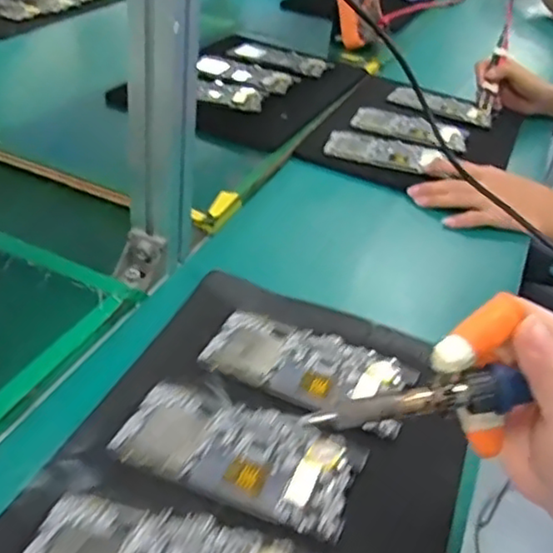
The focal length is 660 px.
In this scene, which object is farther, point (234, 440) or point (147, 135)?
point (147, 135)

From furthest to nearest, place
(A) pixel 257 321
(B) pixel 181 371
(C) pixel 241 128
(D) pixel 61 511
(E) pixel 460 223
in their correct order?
1. (C) pixel 241 128
2. (E) pixel 460 223
3. (A) pixel 257 321
4. (B) pixel 181 371
5. (D) pixel 61 511

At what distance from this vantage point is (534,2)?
5.598 feet

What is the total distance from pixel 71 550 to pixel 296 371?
0.201 m

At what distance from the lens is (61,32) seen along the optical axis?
3.607ft

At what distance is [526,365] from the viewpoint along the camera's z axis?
11.04 inches

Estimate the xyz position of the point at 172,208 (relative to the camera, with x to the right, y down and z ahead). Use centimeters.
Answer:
(-9.2, -6.0, 58.1)

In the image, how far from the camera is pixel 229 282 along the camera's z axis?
0.588m

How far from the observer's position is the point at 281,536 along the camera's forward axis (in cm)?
38.6

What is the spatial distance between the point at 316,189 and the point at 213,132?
0.155 m

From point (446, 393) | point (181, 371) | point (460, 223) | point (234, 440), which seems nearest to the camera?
point (446, 393)

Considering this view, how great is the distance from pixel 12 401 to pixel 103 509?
0.114 meters

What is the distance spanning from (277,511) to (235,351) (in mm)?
144

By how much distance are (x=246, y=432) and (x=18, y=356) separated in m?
0.179

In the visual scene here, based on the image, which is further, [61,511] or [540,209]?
[540,209]

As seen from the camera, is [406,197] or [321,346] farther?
[406,197]

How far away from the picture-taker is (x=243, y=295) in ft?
1.903

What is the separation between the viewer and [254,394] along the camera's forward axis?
18.97 inches

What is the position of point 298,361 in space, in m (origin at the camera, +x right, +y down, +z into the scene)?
(0.017, 0.066, 0.513)

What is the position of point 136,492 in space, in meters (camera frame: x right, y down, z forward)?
(-0.085, 0.131, 0.406)

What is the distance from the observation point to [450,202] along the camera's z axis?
745mm

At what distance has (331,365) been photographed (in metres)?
0.516
